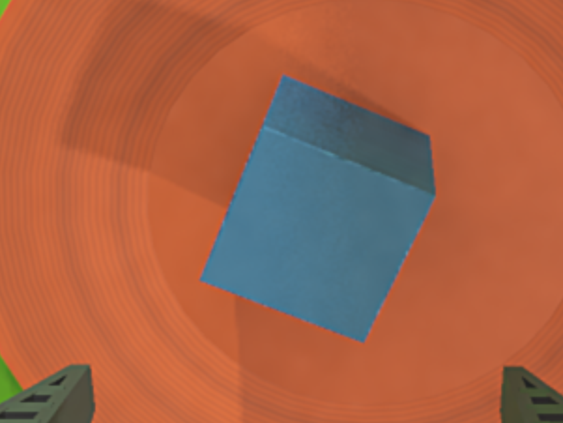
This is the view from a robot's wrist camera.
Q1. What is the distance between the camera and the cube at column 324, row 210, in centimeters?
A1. 24.3 centimeters

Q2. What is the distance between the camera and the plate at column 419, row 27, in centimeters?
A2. 26.8 centimeters

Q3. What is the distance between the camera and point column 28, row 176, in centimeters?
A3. 28.6 centimeters

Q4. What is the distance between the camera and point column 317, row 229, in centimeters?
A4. 24.5 centimeters

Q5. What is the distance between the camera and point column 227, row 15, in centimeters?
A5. 27.0 centimeters

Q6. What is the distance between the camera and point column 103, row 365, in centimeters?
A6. 31.2 centimeters

